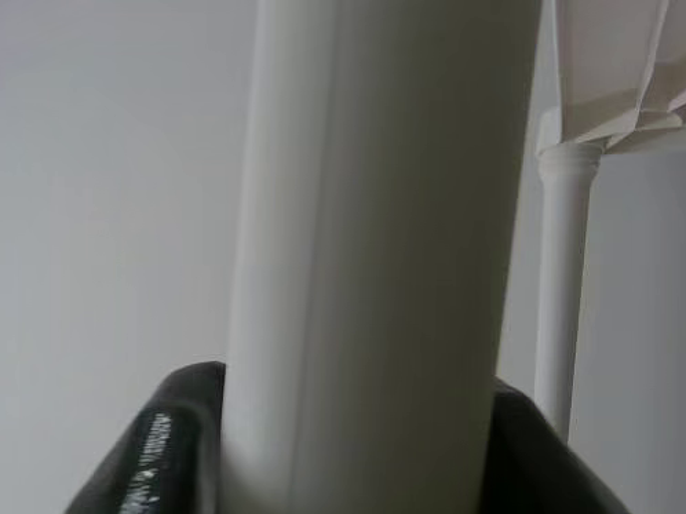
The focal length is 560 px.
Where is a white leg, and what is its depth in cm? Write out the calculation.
Position in the image: (390, 102)
Edge pixels: (233, 317), (496, 341)
Apparent span = √((496 - 233)² + (341 - 317)²) = 264 px
True span ≈ 2.9 cm
Distance from the camera = focal length × true span / apparent span = 560 × 2.9 / 264 = 6.2 cm
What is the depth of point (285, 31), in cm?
6.2
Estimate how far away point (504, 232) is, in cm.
6.1
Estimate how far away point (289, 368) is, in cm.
6.2
